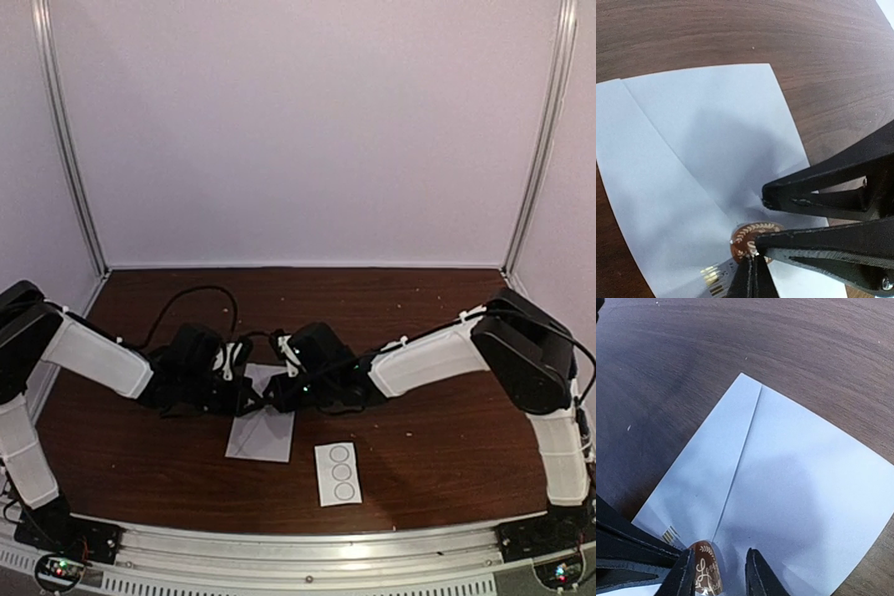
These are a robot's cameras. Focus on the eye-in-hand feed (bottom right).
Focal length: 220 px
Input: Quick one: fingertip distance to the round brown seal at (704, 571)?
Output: 12 mm
